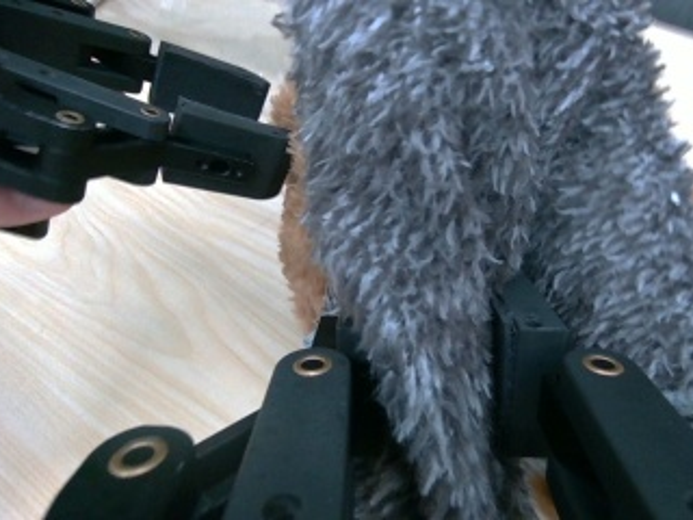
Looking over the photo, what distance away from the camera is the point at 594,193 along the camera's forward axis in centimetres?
9.2

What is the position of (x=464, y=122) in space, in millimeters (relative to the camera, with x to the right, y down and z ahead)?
(20, -23, 78)

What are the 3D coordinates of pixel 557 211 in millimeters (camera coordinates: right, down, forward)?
(44, -10, 93)

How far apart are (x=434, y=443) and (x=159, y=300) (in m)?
0.217

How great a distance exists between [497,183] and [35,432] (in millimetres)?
245

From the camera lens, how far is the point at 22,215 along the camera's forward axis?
13.0cm

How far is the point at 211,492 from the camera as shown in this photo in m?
0.065

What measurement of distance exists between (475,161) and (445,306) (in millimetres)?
26

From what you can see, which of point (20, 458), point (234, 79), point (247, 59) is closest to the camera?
point (234, 79)

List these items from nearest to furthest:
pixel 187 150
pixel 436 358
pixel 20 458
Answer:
pixel 436 358 → pixel 187 150 → pixel 20 458

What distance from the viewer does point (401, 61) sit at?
0.243 feet

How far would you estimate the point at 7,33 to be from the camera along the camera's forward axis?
5.76 inches

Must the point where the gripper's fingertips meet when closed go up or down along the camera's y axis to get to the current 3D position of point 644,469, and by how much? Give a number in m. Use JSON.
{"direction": "down", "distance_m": 0.016}

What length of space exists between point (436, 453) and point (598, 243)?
5.3 cm

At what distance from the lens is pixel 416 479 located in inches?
2.83

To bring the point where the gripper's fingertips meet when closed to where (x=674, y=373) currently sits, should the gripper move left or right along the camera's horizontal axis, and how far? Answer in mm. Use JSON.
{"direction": "right", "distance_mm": 45}

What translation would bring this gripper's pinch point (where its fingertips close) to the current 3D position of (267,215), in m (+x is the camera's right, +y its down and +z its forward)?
(-0.064, -0.032, 0.164)

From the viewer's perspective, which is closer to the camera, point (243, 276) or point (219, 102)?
point (219, 102)

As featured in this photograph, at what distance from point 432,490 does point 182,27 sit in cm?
39.6

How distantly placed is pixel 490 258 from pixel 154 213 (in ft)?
0.815

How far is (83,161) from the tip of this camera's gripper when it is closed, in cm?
8.6

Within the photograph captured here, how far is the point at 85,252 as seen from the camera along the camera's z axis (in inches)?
10.96

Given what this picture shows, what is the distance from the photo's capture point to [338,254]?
3.08 inches

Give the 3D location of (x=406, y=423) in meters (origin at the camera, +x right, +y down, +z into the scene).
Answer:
(0.009, 0.025, 0.071)

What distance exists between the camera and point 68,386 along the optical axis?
240mm

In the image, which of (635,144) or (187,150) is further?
(187,150)

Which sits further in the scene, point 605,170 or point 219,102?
point 219,102
